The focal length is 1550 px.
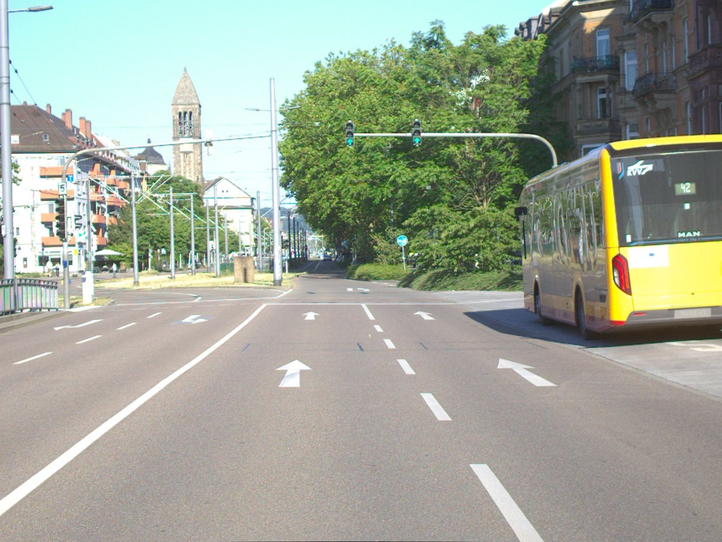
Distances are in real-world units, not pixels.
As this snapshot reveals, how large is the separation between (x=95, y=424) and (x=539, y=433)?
13.3ft

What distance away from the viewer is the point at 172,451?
12.0 metres

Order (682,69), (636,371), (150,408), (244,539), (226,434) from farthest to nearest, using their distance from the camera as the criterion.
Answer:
1. (682,69)
2. (636,371)
3. (150,408)
4. (226,434)
5. (244,539)

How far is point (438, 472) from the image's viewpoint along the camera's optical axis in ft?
35.2

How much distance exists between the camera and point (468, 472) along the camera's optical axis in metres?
10.8

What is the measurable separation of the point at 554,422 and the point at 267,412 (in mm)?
2875

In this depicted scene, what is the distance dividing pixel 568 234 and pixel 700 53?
34904 mm

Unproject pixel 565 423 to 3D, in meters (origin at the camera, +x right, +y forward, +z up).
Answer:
(1.84, 13.96, -1.36)

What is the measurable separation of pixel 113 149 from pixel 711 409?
129 ft

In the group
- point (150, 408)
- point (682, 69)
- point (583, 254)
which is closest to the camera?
point (150, 408)

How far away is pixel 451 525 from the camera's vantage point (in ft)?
28.2

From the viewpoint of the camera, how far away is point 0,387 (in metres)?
19.6

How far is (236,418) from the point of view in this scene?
1451cm

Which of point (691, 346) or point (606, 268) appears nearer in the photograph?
point (691, 346)

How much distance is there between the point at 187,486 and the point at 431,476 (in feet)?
5.56

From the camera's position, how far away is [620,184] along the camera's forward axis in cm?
2406

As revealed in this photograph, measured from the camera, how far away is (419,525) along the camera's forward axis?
8816 millimetres

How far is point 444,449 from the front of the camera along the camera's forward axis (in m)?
12.1

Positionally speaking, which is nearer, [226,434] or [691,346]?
[226,434]

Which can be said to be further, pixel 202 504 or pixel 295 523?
pixel 202 504

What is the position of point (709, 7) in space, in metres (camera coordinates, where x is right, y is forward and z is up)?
(14.47, 64.39, 10.86)

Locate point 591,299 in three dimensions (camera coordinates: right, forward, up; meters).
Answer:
(4.13, 27.79, -0.51)

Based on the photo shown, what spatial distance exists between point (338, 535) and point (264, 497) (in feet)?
4.75
